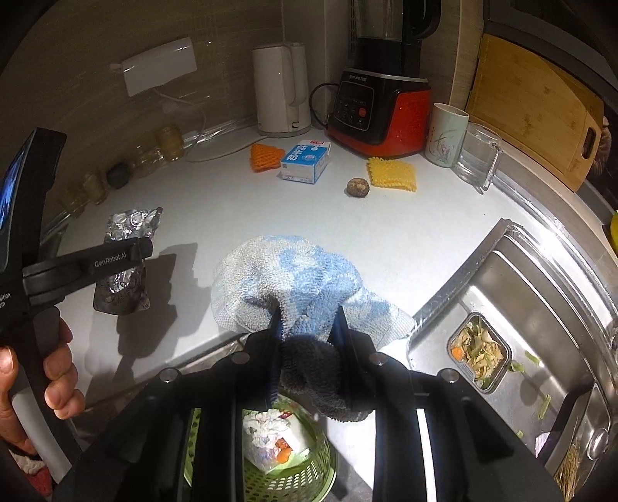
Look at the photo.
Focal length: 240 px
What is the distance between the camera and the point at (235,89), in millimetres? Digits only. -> 552
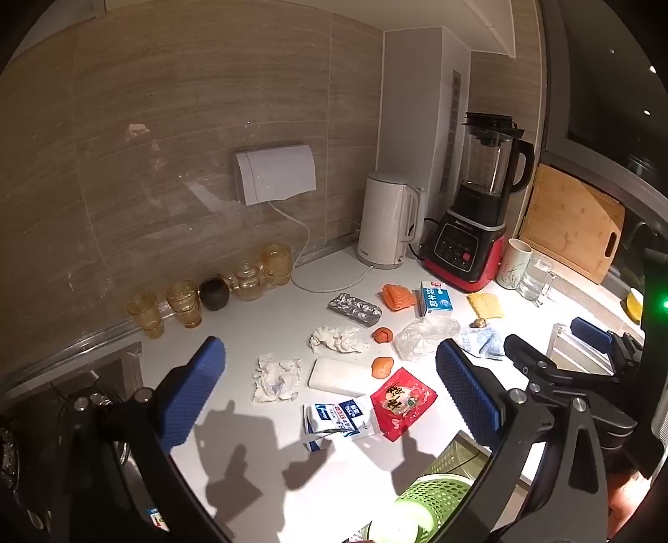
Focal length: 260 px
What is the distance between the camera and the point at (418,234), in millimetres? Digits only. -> 630
